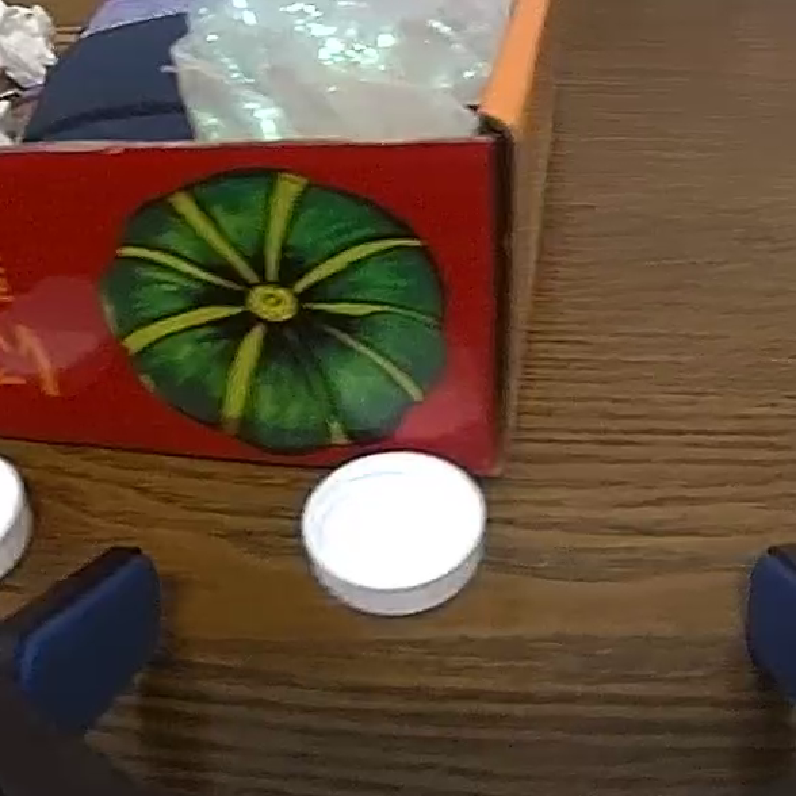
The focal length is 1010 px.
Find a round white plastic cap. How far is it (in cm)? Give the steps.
Pixel: (391, 531)
Opposite edges: (301, 534), (485, 534)
Apparent size = 485 - 301 = 184 px
Physical size: about 3.1 cm
Distance from the camera = focal length * physical size / apparent size = 1010 * 3.1 / 184 = 17.0 cm
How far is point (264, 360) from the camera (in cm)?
16.9
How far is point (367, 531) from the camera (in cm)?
16.4
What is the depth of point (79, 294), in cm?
16.5
